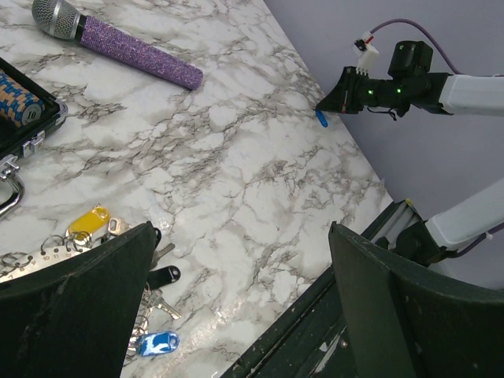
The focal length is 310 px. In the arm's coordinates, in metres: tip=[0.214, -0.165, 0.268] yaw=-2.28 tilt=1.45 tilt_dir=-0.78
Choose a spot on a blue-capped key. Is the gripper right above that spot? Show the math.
Blue-capped key: at (161, 342)
Where the gripper would land: (115, 314)
Error right in the picture: about 0.054 m
Error up in the picture: about -0.025 m
Picture right, in the arm's axes = (cos(yaw), sin(yaw)) = (cos(-2.28), sin(-2.28)) = (-0.651, -0.759)
Picture up, in the arm's axes = (-sin(yaw), cos(yaw)) = (0.759, -0.651)
Move = error right * picture right + error up * picture up = 0.054 * (-0.651, -0.759) + (-0.025) * (0.759, -0.651) = (-0.054, -0.025) m
New position = tip + move = (0.214, -0.165) + (-0.054, -0.025) = (0.160, -0.190) m
Distance to move = sqrt((-0.054)^2 + (-0.025)^2) = 0.060 m
Lined up (within 0.02 m)? 0.060 >= 0.02, so no
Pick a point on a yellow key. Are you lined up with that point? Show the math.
Yellow key: at (87, 224)
Where the gripper would land: (115, 314)
Error right in the picture: about -0.053 m
Error up in the picture: about 0.089 m
Picture right, in the arm's axes = (cos(yaw), sin(yaw)) = (cos(-2.28), sin(-2.28)) = (-0.651, -0.759)
Picture up, in the arm's axes = (-sin(yaw), cos(yaw)) = (0.759, -0.651)
Move = error right * picture right + error up * picture up = -0.053 * (-0.651, -0.759) + 0.089 * (0.759, -0.651) = (0.102, -0.018) m
New position = tip + move = (0.214, -0.165) + (0.102, -0.018) = (0.316, -0.183) m
Distance to move = sqrt(0.102^2 + (-0.018)^2) = 0.104 m
Lined up (within 0.02 m)? 0.104 >= 0.02, so no
